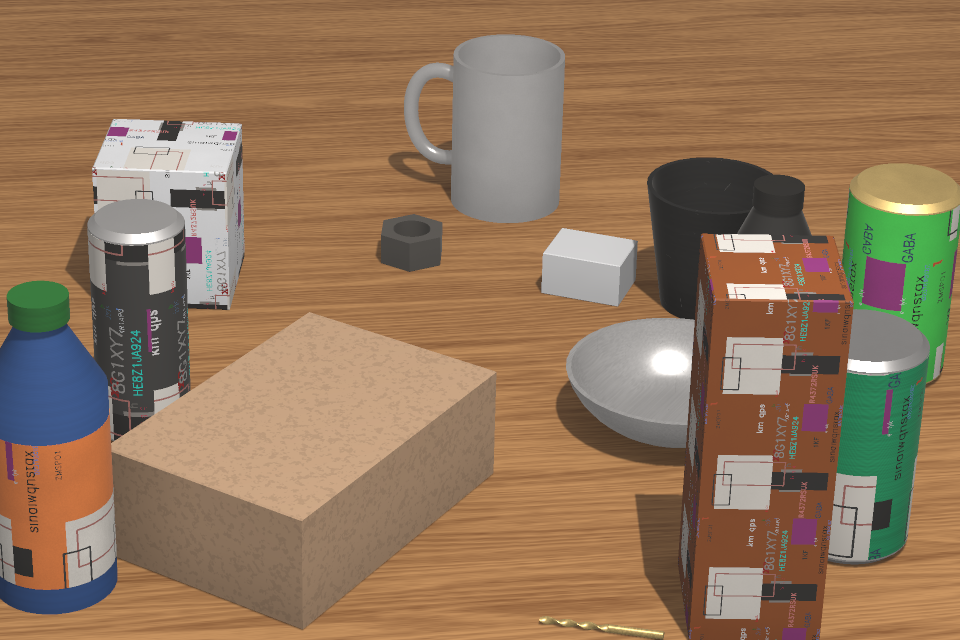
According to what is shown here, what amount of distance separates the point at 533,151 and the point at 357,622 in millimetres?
489

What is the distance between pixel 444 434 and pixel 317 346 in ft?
0.33

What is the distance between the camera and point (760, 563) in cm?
127.1

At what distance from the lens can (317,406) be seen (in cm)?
136.4

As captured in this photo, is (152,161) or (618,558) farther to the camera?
(152,161)

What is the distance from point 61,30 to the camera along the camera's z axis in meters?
2.01

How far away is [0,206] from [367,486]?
517 millimetres

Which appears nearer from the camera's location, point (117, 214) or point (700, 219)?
point (117, 214)

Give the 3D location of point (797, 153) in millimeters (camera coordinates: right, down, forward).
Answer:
(226, -119, 1834)

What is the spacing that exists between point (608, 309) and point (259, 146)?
0.34 metres

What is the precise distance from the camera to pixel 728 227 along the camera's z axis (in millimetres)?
1557

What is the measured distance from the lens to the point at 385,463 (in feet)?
4.34

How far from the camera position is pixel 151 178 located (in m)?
1.56

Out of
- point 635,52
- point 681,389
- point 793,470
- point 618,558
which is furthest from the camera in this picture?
point 635,52

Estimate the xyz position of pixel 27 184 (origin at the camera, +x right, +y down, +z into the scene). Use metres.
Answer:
(-0.309, -0.093, 1.758)

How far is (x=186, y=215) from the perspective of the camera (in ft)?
5.15

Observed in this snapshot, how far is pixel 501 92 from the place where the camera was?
66.04 inches
